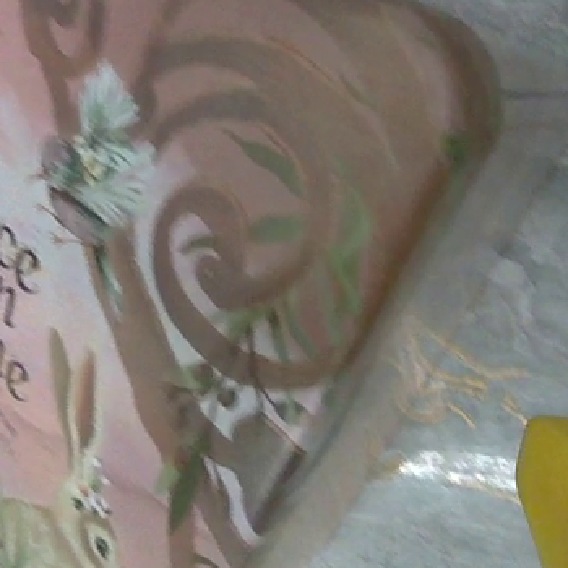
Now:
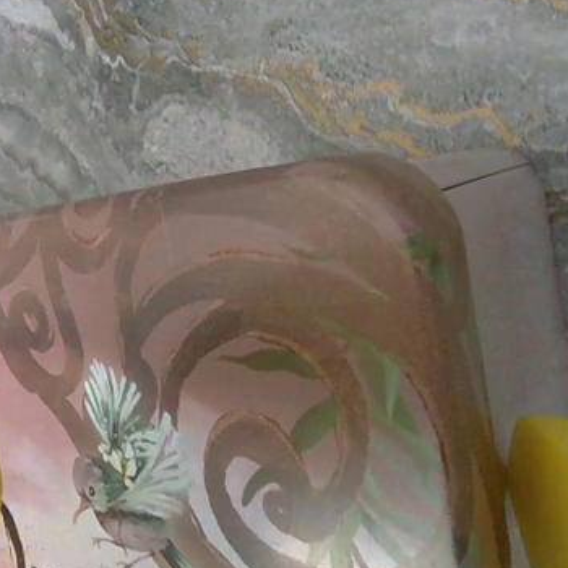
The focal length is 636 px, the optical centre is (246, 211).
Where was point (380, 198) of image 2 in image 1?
moved
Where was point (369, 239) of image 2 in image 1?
moved
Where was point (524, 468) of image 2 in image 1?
on the gripper
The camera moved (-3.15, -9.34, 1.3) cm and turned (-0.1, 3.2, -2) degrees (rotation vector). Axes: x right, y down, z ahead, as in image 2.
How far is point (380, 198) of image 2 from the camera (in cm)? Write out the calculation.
Same point in image 1: it moved, so can't triangulate
Estimated depth ≈ 7.8 cm
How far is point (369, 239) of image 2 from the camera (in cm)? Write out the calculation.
Same point in image 1: it moved, so can't triangulate
Estimated depth ≈ 7.8 cm
